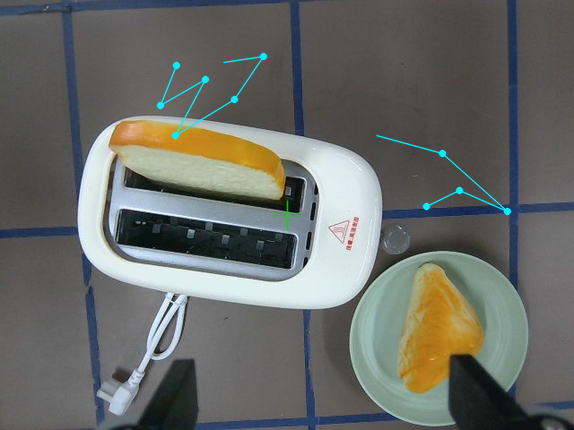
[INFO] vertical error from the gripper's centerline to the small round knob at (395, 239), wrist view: up 20 mm
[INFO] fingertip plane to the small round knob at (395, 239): 167 mm
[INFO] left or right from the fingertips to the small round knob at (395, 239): right
